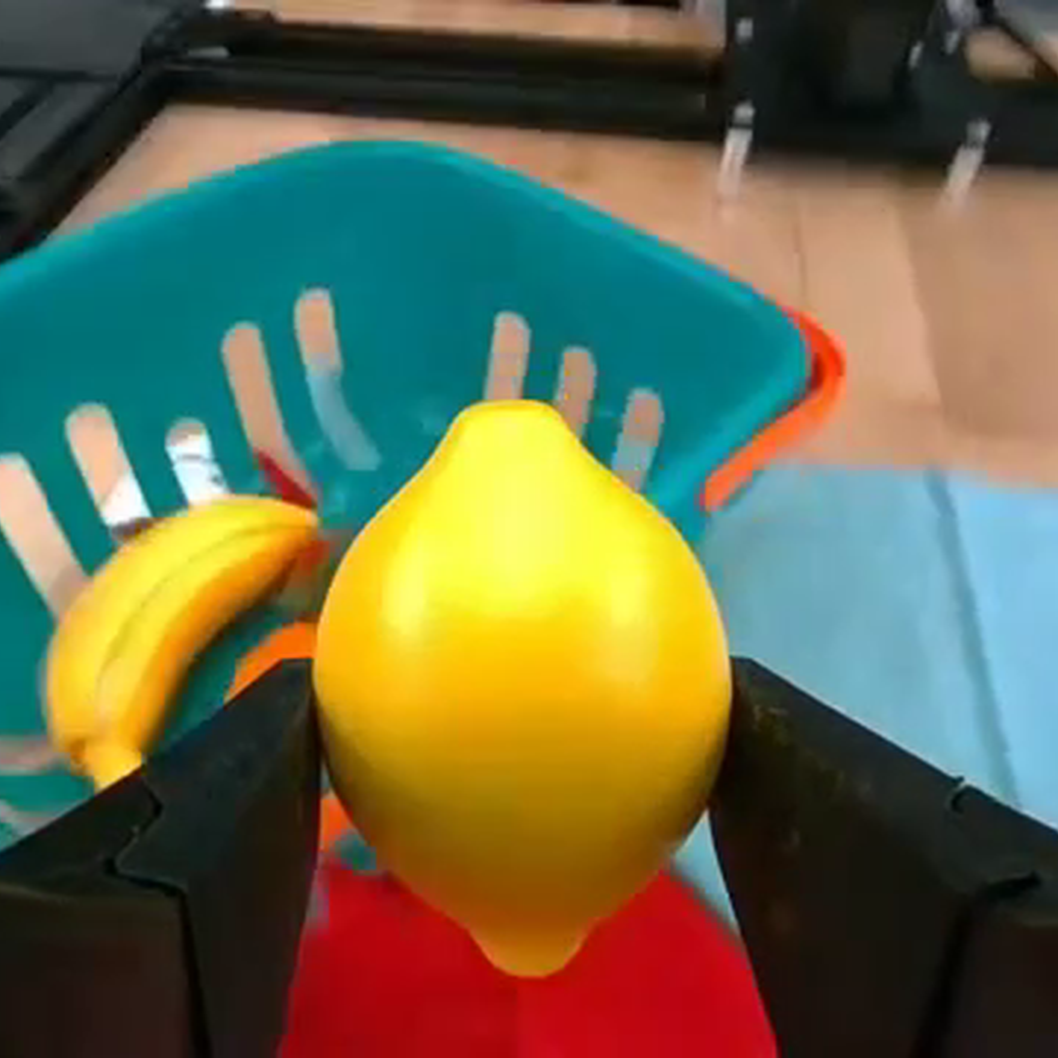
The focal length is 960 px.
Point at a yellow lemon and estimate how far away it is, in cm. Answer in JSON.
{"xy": [518, 683], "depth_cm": 8.3}
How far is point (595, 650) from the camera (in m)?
0.082
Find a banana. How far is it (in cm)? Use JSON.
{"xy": [166, 624], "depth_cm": 24.9}
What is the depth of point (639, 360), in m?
0.264
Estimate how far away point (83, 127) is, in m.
0.477
